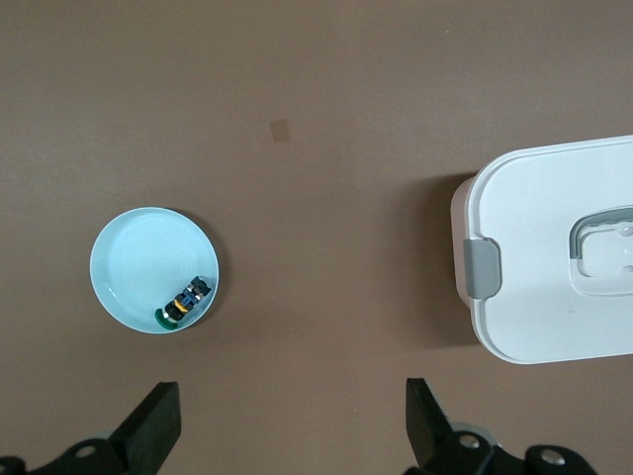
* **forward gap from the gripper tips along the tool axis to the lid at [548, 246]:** 24.6 cm
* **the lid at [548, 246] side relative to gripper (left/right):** Right
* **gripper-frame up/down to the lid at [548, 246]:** 3.5 cm up
